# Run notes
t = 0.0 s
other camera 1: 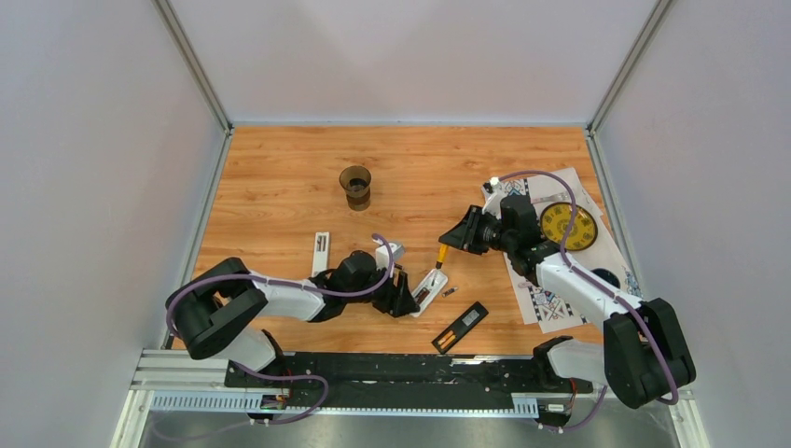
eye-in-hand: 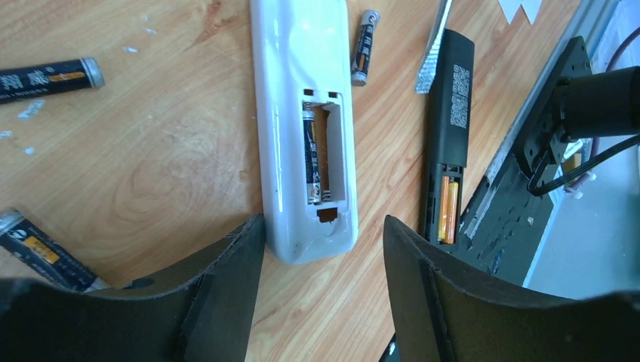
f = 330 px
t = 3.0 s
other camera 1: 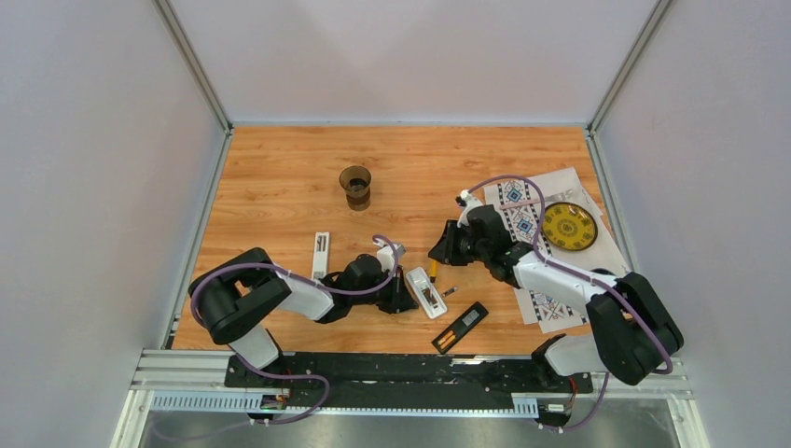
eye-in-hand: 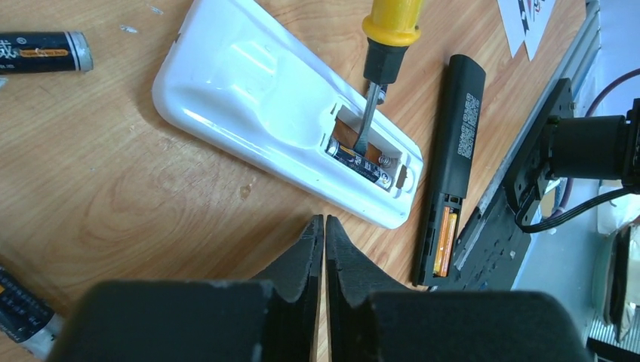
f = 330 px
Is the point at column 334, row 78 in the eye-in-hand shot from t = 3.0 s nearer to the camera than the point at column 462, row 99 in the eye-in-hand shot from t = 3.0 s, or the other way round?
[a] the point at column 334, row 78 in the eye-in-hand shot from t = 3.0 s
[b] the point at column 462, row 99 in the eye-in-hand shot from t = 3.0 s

[a] the point at column 334, row 78 in the eye-in-hand shot from t = 3.0 s

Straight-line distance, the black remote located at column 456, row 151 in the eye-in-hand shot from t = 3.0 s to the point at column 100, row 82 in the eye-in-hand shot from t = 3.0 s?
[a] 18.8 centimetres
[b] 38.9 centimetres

[a] 18.8 centimetres

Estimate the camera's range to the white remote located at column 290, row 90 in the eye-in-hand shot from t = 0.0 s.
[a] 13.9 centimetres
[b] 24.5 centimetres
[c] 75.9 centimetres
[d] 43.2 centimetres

[a] 13.9 centimetres

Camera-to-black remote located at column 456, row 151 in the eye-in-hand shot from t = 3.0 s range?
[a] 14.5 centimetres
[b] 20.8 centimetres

[b] 20.8 centimetres

